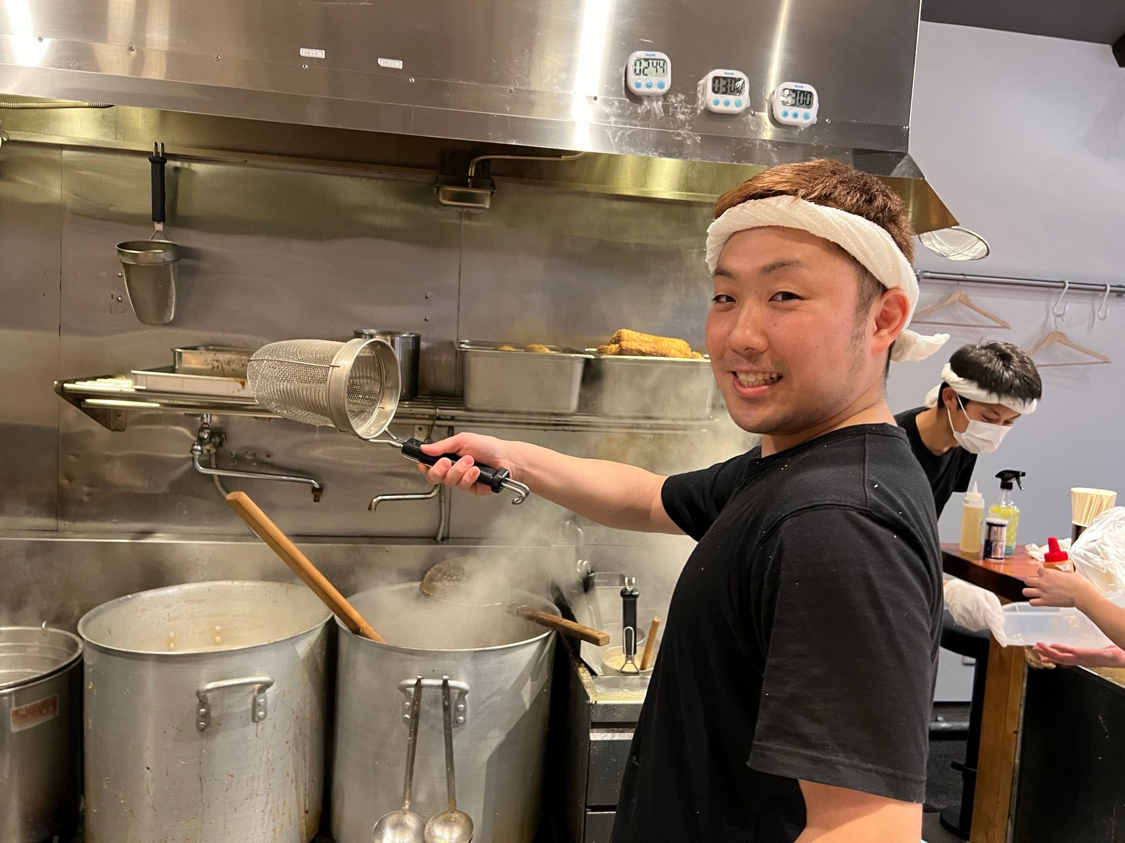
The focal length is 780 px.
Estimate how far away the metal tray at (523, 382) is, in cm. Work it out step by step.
Edges: (462, 374), (581, 385)
Actual size ≈ 32.1 cm
Size in pixels = sqrt((581 - 462)^2 + (385 - 374)^2) = 120 px
Distance = focal length * actual size / size in pixels = 780 * 32.1 / 120 = 208.7 cm
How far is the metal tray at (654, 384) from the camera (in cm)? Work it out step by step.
Edges: (582, 384), (714, 389)
Actual size ≈ 36.8 cm
Size in pixels = sqrt((714 - 582)^2 + (389 - 384)^2) = 132 px
Distance = focal length * actual size / size in pixels = 780 * 36.8 / 132 = 217.5 cm
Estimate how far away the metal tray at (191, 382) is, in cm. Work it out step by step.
Edges: (131, 378), (249, 388)
Actual size ≈ 29.8 cm
Size in pixels = sqrt((249 - 131)^2 + (388 - 378)^2) = 118 px
Distance = focal length * actual size / size in pixels = 780 * 29.8 / 118 = 197.0 cm
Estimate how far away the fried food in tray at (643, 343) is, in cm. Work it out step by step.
Edges: (596, 350), (703, 355)
Actual size ≈ 30.0 cm
Size in pixels = sqrt((703 - 596)^2 + (355 - 350)^2) = 107 px
Distance = focal length * actual size / size in pixels = 780 * 30.0 / 107 = 218.7 cm
